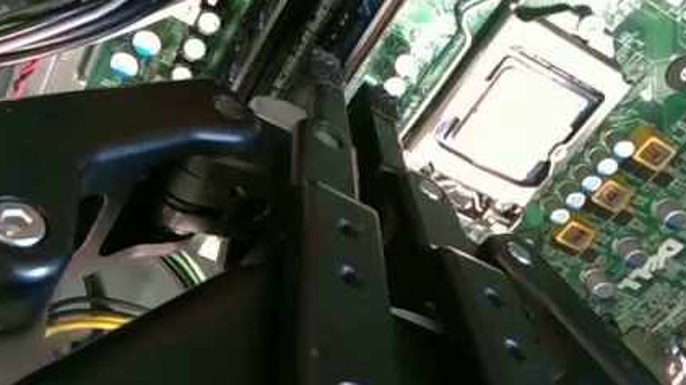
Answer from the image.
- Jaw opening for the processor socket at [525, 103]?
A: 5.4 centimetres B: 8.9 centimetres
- A
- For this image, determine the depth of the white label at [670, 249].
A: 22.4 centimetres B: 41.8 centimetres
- A
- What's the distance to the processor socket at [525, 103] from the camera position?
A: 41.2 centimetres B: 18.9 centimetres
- B
